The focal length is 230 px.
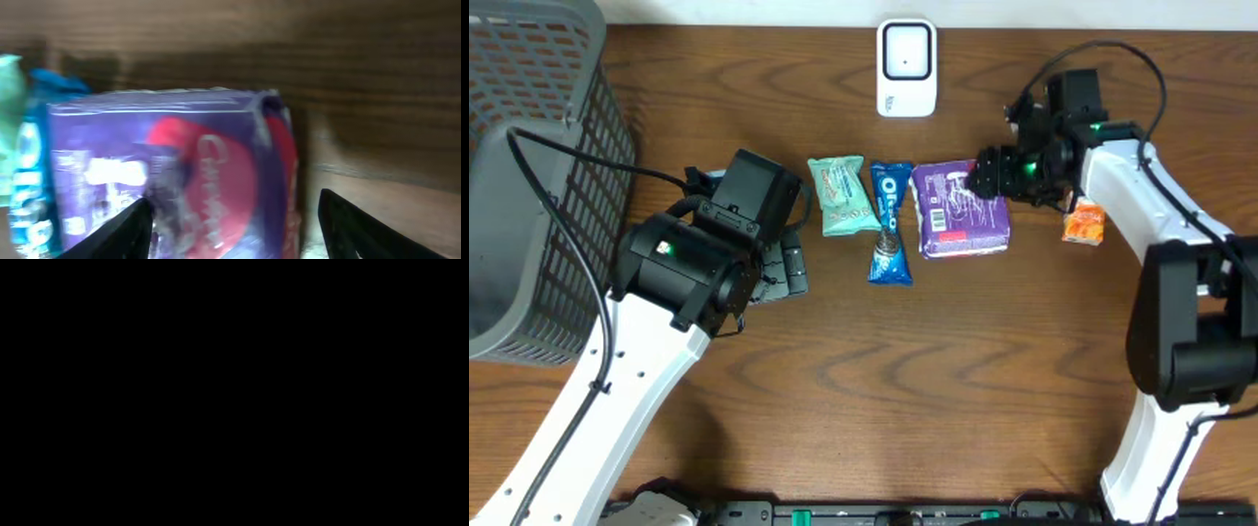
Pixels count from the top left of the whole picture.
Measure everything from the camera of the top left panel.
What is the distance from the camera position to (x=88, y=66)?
173 millimetres

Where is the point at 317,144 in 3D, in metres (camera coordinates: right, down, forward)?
(0.045, 0.008, 0.119)

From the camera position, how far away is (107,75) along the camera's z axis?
16.7 cm

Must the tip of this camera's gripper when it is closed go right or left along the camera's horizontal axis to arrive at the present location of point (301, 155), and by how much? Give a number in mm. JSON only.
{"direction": "right", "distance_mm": 39}

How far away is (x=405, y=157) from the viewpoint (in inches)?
4.14

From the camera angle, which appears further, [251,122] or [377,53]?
[377,53]

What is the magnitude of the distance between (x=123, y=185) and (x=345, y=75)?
112 mm

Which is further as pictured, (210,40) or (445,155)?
(210,40)

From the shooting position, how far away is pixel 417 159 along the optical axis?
0.104 m

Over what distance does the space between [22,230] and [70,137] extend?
0.324 feet

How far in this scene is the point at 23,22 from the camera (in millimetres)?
194

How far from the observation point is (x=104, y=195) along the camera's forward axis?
0.337 ft

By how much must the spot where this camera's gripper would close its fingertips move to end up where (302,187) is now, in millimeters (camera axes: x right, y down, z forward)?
(40, -3, 31)

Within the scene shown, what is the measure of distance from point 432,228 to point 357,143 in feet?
0.163

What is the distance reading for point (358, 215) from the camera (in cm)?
7.2

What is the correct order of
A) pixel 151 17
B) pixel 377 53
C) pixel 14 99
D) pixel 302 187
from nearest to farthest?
pixel 377 53 → pixel 302 187 → pixel 151 17 → pixel 14 99

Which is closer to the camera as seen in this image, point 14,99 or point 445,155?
point 445,155

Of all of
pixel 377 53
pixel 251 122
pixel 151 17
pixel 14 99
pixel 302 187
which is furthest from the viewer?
pixel 14 99

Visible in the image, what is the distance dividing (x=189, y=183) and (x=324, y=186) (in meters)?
0.073

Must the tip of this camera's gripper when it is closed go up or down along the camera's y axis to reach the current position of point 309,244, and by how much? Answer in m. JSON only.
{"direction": "down", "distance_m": 0.030}

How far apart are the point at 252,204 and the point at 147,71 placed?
0.113m

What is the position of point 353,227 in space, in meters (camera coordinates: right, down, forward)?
(0.038, 0.030, 0.071)

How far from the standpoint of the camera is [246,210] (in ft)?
0.273

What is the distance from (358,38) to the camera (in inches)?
4.14

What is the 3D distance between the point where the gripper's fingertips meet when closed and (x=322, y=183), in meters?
0.056

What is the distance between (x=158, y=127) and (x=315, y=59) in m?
0.080

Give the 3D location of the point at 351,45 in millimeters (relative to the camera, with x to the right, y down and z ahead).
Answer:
(57, -38, 107)
